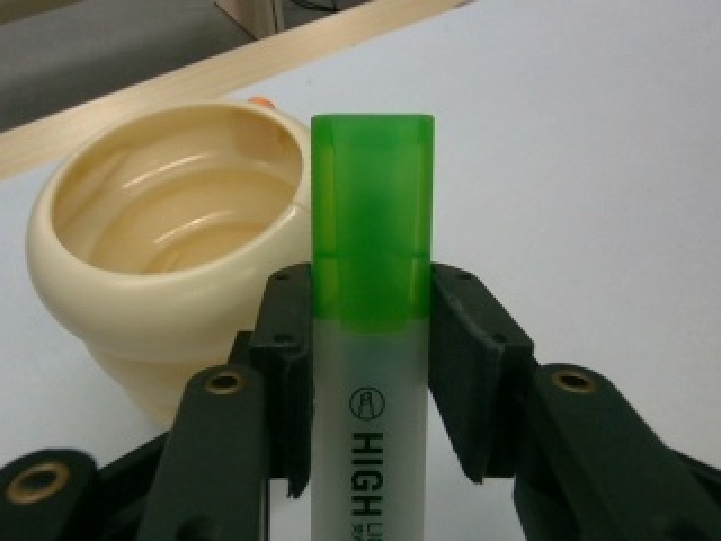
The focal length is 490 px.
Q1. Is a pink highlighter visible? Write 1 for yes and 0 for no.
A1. 0

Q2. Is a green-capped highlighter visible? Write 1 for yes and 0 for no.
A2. 1

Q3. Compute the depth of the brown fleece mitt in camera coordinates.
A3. I'd need a view that shows the brown fleece mitt, and this one doesn't.

